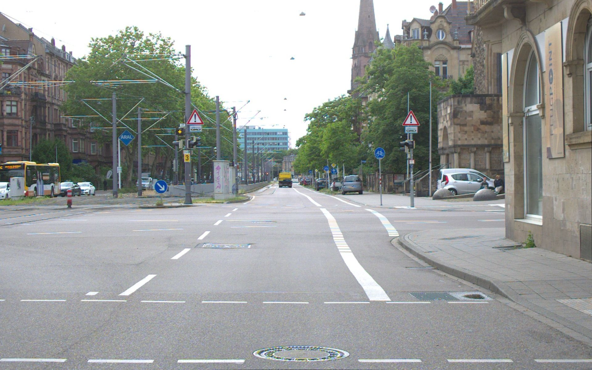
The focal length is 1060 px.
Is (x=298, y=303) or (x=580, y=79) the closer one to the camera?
(x=298, y=303)

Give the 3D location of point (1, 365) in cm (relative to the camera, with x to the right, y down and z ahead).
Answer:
(-222, 139, 801)

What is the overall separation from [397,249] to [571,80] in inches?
248

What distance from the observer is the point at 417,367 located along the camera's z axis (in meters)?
8.13

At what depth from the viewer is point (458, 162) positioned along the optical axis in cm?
7728

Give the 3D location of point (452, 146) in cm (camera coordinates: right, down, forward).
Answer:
(1152, -251, 7697)

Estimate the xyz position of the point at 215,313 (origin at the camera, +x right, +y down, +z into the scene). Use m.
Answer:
(-0.84, 1.40, 11.28)

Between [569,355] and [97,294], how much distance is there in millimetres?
6364

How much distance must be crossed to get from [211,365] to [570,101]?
35.5 ft

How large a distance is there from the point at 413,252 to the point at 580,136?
20.1ft

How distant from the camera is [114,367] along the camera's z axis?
804 centimetres

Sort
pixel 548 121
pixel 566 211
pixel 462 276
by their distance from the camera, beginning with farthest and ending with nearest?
1. pixel 548 121
2. pixel 566 211
3. pixel 462 276

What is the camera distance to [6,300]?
1241 centimetres

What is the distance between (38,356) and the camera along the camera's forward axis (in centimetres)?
848

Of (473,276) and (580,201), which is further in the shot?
(580,201)

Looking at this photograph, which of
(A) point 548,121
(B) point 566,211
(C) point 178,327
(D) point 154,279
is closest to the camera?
(C) point 178,327

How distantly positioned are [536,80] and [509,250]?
3.60 metres

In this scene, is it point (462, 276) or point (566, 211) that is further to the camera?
point (566, 211)

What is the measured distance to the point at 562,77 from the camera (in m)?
17.8

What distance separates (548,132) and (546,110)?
43.9 inches

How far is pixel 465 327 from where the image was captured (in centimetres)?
1032

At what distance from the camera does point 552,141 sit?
18.5 metres

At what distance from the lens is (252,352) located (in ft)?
28.8
